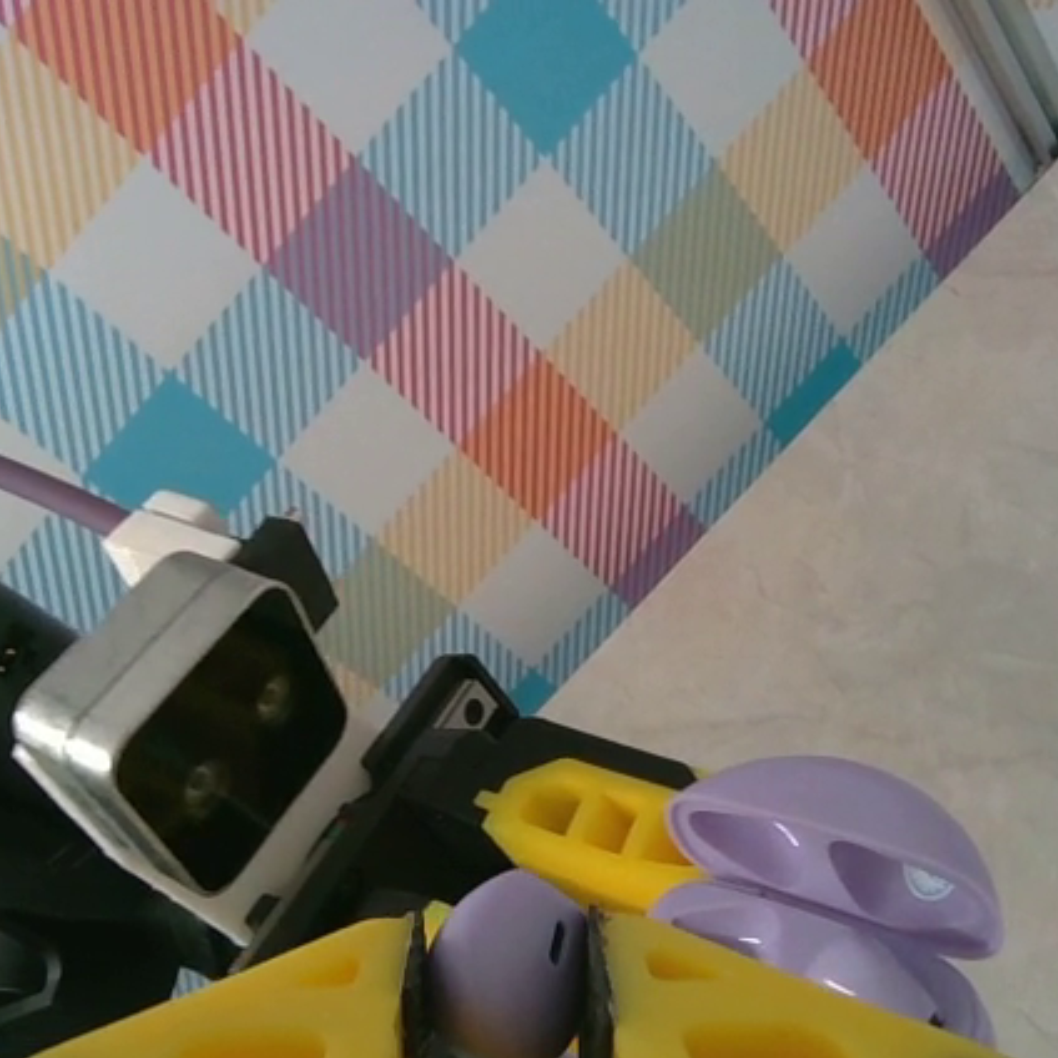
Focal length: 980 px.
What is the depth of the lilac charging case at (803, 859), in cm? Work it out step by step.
Actual size ≈ 4.6 cm
Edges: (667, 810), (1002, 932)
Size in the image = √((1002 − 667)² + (932 − 810)²) = 357 px
Depth = focal length × actual size ÷ size in the image = 980 × 4.6 ÷ 357 = 12.6 cm
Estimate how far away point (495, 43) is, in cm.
59.4
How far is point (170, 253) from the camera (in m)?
0.58
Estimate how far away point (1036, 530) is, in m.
0.51
